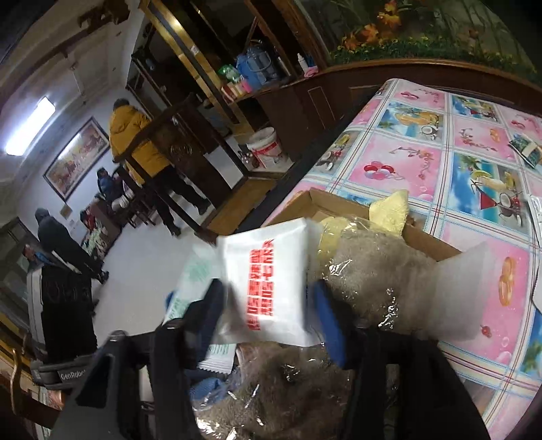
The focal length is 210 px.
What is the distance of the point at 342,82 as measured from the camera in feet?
3.234

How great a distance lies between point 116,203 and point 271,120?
2458 mm

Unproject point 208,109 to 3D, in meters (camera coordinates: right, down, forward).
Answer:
(-0.961, -1.912, 2.831)

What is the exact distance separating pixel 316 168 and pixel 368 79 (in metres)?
1.056

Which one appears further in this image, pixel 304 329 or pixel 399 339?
pixel 304 329

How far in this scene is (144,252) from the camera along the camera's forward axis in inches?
85.02

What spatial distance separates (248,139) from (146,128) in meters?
1.442

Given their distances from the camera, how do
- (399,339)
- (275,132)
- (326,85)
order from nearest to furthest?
(399,339)
(326,85)
(275,132)

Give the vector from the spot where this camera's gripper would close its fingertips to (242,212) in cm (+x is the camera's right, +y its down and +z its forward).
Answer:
(-10.6, -10.3, 67.8)

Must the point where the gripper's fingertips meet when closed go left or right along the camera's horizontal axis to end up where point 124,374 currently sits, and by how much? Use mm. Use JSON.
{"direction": "left", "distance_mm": 51}

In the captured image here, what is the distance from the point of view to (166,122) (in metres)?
0.676

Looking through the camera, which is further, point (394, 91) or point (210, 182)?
point (210, 182)

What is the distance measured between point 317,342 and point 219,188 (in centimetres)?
86.2

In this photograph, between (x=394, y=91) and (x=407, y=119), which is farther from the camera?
(x=394, y=91)

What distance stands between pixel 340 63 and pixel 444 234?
1.274m

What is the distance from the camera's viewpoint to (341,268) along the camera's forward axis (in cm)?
11.5

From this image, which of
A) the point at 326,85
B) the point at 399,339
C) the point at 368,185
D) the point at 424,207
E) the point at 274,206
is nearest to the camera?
the point at 399,339

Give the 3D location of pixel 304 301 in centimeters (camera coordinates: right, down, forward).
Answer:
(1.8, 3.6, 10.0)

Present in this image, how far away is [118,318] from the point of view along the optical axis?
1.647 meters

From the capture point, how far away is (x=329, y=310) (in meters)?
0.084

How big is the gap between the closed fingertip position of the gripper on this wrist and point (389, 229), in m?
0.096

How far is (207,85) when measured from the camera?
1615 millimetres

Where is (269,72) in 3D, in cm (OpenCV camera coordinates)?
(-0.2, -110.0, 116.9)

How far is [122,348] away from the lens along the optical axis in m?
0.054

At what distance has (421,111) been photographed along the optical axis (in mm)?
275

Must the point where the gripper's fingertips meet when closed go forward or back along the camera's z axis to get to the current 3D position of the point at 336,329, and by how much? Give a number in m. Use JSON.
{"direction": "back", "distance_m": 0.057}
